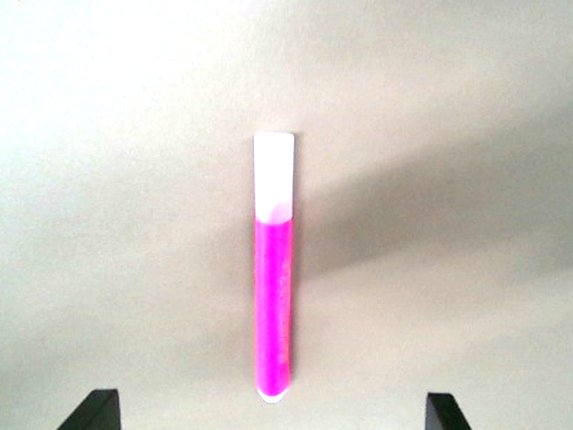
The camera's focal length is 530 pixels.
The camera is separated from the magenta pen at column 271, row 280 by 9in.
